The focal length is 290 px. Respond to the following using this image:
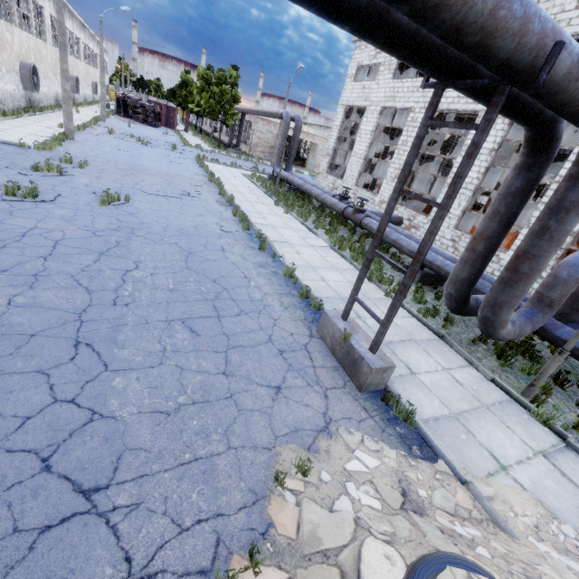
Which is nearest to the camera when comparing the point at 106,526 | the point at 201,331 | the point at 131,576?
the point at 131,576

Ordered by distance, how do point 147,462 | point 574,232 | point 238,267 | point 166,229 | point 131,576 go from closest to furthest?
point 131,576 < point 147,462 < point 238,267 < point 166,229 < point 574,232

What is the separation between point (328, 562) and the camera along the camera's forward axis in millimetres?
2738

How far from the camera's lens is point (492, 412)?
18.5 ft

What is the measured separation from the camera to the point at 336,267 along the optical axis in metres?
10.5

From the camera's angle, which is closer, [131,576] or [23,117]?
[131,576]

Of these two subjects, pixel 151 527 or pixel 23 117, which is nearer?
pixel 151 527

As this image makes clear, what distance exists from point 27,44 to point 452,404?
36447 millimetres

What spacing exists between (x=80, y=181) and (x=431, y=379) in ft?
45.6

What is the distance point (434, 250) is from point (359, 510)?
1058 cm

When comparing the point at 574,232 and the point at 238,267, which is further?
the point at 574,232

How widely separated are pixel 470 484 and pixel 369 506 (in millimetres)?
1697

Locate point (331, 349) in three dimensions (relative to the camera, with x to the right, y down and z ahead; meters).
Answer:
(0.86, 1.23, 5.94)

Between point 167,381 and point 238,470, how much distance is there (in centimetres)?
167

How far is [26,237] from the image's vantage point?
679cm

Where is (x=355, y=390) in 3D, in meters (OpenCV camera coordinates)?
(1.19, 1.81, 5.19)

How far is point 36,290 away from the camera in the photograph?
5.29m

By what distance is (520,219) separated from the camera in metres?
45.2

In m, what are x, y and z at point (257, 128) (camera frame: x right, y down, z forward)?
(-4.32, -21.72, 38.94)

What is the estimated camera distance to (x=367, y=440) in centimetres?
425

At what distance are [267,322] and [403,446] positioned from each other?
3375 mm

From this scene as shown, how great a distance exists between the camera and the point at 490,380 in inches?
259

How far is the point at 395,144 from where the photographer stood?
88.4ft
